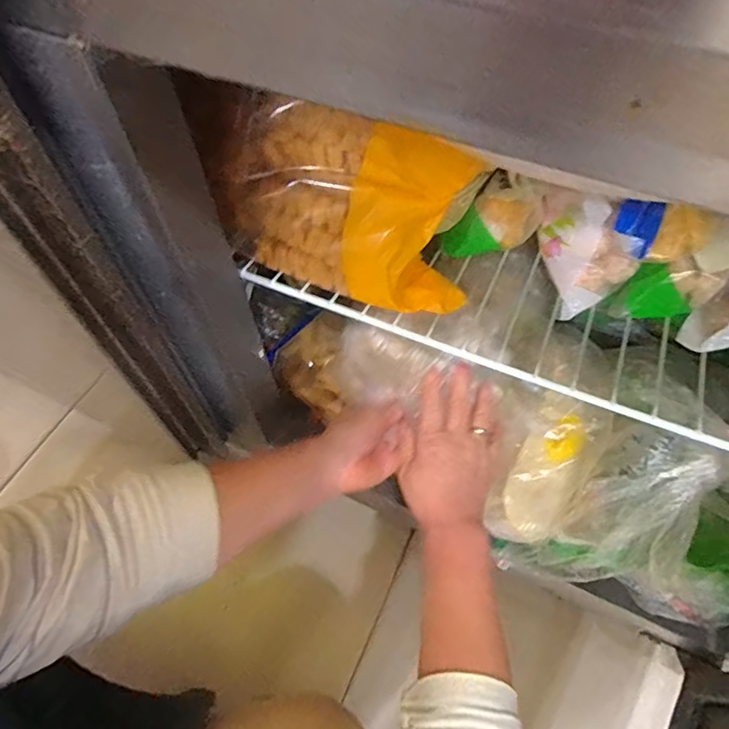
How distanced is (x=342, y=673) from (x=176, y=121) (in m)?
0.666

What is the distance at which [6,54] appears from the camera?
247 millimetres

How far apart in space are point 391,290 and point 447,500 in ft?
0.590

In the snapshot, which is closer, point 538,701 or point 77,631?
point 77,631

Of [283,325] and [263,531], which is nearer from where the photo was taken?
[263,531]

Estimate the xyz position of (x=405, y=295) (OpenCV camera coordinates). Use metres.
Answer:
(0.036, -0.061, 0.441)

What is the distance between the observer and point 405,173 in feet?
1.261

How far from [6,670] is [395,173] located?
1.292 feet

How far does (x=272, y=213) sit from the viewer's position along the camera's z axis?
1.475ft

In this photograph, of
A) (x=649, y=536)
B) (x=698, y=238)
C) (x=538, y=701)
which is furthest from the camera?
(x=538, y=701)

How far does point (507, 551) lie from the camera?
0.548m

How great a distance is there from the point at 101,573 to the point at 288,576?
0.495 m

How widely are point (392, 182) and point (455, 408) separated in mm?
207

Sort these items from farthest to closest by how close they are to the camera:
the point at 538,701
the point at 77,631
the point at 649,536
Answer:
the point at 538,701
the point at 649,536
the point at 77,631

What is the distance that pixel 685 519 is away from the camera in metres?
0.426

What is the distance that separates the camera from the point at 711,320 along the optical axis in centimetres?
40.5

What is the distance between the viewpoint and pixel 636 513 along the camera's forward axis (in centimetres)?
44.2

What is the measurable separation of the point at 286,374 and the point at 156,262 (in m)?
0.266

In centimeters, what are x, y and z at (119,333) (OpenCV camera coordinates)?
(-21.1, -2.7, 44.2)

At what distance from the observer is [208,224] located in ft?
1.287

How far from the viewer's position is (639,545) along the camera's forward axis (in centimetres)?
44.4

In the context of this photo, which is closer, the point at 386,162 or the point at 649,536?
the point at 386,162

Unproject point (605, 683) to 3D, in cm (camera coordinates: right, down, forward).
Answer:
(31.6, 41.9, 66.4)
